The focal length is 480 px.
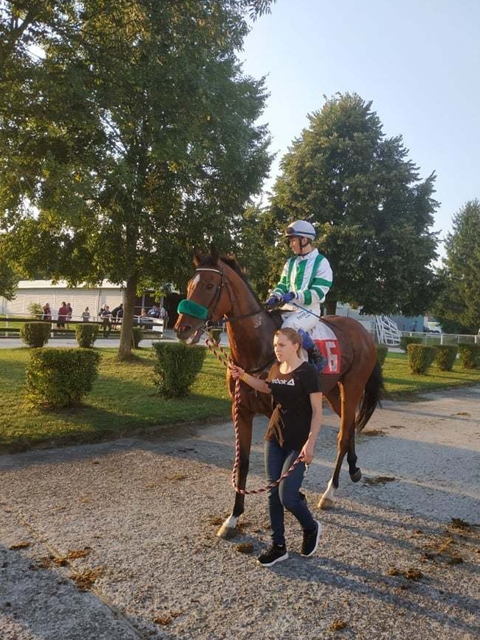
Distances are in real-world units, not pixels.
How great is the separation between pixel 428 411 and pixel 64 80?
10.2m

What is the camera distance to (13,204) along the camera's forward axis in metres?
9.17

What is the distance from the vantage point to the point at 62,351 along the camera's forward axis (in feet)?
27.4

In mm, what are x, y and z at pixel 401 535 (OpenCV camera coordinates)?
(1467, 1948, 4384)

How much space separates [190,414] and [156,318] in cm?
2927

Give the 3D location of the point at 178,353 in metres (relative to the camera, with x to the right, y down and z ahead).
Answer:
(-1.29, 0.71, 10.22)

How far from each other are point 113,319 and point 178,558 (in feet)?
96.9

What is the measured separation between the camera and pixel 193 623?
2.91 meters

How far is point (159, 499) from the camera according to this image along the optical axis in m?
4.98

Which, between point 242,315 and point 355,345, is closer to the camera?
point 242,315

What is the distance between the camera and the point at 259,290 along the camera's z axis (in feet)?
78.1

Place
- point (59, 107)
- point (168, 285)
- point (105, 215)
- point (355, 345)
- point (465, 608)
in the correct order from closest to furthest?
1. point (465, 608)
2. point (355, 345)
3. point (59, 107)
4. point (105, 215)
5. point (168, 285)

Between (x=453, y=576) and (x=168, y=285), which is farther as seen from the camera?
(x=168, y=285)

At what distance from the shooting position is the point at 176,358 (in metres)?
10.3

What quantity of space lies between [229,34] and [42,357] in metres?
7.49

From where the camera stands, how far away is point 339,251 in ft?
72.4

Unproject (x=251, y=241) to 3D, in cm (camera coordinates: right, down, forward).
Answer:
(38, -270, 1658)

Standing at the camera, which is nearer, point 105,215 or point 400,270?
point 105,215

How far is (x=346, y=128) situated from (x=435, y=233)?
6878 millimetres

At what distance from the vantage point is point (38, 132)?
920 cm

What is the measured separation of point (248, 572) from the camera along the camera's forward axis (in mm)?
3562

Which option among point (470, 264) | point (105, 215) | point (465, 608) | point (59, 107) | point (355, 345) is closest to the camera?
point (465, 608)

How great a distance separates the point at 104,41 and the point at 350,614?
9974 mm
